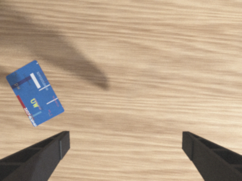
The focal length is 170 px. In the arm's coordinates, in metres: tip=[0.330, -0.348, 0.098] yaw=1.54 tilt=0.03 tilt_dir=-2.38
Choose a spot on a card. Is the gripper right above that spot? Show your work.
Card: pixel (34, 93)
Where the gripper would land: (126, 115)
Gap right in the image ≈ -0.135 m
Gap up in the image ≈ 0.032 m
Image right, in the arm's axes = (cos(yaw), sin(yaw)) = (cos(1.54), sin(1.54)) = (0.031, 1.000)
Image up, in the arm's axes = (-sin(yaw), cos(yaw)) = (-1.000, 0.031)
Move = gap right × image right + gap up × image up = -0.135 × (0.031, 1.000) + 0.032 × (-1.000, 0.031) = (-0.036, -0.134) m
Goal = tip + move = (0.330, -0.348) + (-0.036, -0.134) = (0.294, -0.482) m
Length of the move = √((-0.036)² + (-0.134)²) = 0.139 m
Lined up (within 0.02 m)? 0.139 ≥ 0.02, so no
